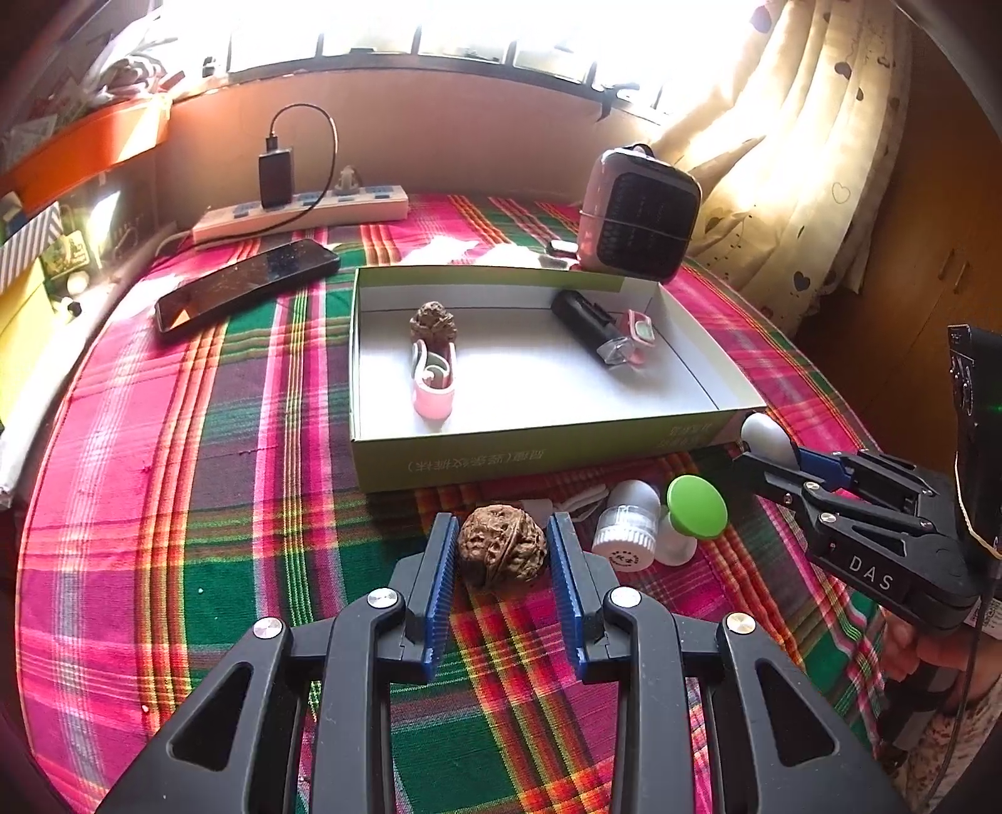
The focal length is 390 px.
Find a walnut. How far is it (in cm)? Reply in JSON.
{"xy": [502, 546], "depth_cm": 10.3}
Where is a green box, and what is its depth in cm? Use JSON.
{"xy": [537, 405], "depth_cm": 21.4}
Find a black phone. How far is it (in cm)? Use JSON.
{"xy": [252, 281], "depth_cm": 23.8}
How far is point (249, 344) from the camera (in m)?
0.208
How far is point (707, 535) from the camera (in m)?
0.141
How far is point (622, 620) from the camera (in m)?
0.071
